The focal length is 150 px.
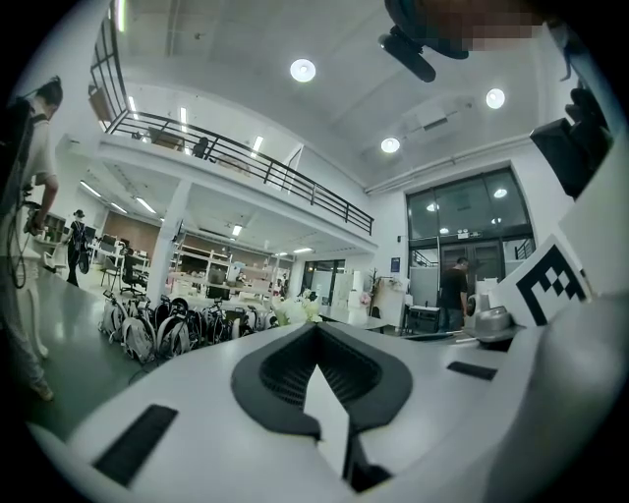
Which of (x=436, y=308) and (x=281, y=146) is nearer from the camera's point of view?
(x=436, y=308)

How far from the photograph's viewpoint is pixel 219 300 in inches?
78.94

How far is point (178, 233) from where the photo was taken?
190.2 cm

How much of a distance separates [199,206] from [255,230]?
1.772m

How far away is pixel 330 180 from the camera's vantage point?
13.762ft

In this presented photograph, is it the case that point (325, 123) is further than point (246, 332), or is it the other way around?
point (325, 123)

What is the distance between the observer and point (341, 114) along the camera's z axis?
3074 millimetres

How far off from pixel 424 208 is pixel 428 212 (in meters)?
0.196

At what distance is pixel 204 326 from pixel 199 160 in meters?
2.655

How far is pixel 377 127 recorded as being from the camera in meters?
3.156

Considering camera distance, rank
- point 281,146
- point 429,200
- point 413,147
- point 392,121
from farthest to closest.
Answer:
1. point 281,146
2. point 429,200
3. point 413,147
4. point 392,121

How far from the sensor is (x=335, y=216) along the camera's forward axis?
12.095 ft

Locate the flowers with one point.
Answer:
[295, 310]

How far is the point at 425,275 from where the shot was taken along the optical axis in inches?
137.20

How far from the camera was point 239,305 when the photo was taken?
2382 millimetres

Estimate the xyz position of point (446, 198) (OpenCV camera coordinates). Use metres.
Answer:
(3.889, -1.527, 3.367)

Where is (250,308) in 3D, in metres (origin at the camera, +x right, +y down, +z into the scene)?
(-1.069, 0.975, 2.274)

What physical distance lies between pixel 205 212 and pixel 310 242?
3.241 m
